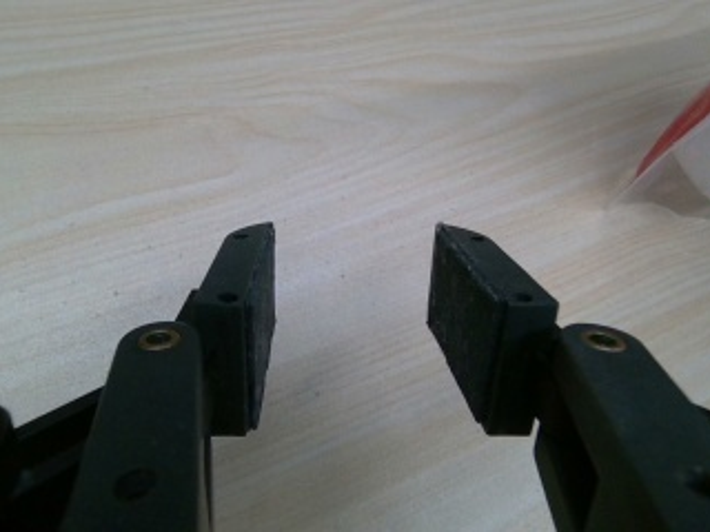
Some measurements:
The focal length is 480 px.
Prompt: Report the depth value at the spot at (58, 216). Answer in cm. Use a full sentence.
Response: The distance between the lens and the spot at (58, 216) is 13.6 cm.

Prompt: The spot at (98, 335) or the spot at (220, 218): which one is farther away from the camera? Use a full sentence.
Response: In this photo, of the spot at (98, 335) and the spot at (220, 218), the more distant one is the spot at (220, 218).

Prompt: please estimate depth for the spot at (103, 229)
Answer in cm. Tell me briefly.
Response: The depth of the spot at (103, 229) is 13.7 cm.

Prompt: Depth reading at the spot at (522, 21), in cm? Use a full sentence.
Response: The spot at (522, 21) has a depth from the camera of 23.3 cm.

Prompt: The spot at (56, 103) nearer to the lens than the spot at (449, 490)?
Response: Nope

